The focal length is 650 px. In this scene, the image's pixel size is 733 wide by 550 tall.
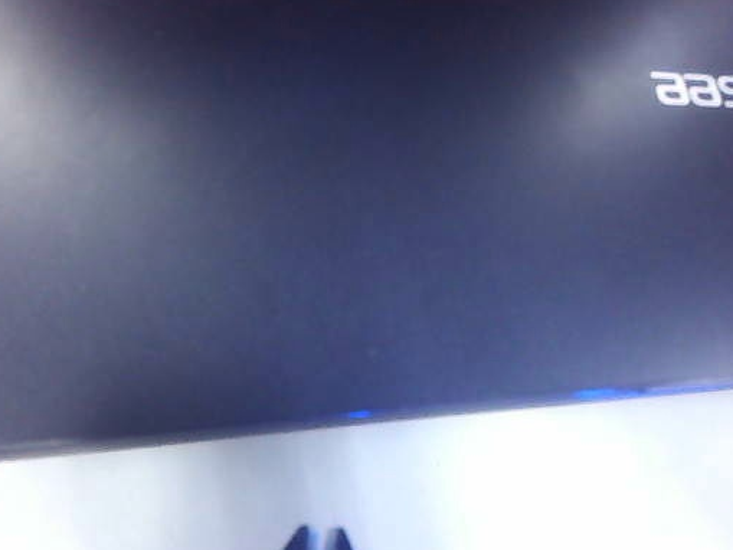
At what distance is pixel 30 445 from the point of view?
0.11m

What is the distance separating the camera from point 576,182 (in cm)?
15.2

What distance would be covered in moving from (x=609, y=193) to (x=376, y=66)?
62 mm

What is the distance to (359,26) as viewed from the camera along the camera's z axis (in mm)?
150

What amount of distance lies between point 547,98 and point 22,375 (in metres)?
0.13

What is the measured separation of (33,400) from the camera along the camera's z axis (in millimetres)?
111

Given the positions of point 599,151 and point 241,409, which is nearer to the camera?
point 241,409

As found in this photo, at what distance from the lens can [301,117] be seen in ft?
0.46

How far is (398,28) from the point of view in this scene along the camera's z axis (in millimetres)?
153

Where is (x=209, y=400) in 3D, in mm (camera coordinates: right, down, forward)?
(-28, 22, 117)

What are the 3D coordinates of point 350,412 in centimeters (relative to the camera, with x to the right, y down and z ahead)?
(-0.3, 2.5, 12.1)

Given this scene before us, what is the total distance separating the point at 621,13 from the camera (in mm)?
170

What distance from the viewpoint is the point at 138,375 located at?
117mm

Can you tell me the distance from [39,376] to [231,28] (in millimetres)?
81

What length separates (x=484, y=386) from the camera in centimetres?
12.9

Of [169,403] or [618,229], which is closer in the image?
[169,403]

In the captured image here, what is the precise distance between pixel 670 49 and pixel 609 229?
57 mm

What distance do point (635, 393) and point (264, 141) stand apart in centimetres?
9.4

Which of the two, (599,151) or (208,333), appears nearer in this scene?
(208,333)

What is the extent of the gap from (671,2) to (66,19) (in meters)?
0.15

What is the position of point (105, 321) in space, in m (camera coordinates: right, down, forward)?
(-0.047, 0.008, 0.119)
